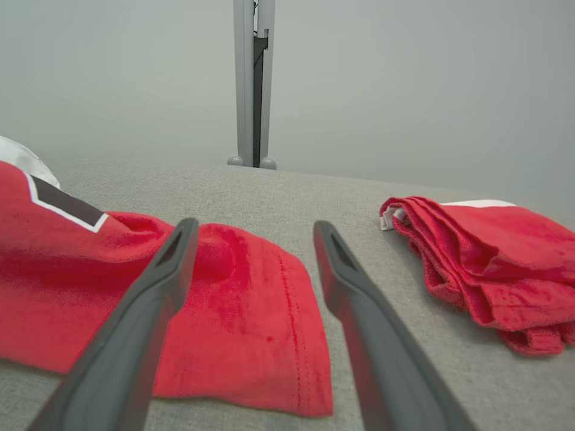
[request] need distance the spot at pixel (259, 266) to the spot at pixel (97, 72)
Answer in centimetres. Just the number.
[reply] 64.8
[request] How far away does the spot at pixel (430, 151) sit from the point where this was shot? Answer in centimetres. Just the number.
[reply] 63.2
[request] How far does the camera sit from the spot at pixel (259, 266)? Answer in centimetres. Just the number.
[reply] 18.8
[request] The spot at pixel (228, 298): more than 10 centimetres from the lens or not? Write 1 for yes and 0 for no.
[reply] 1
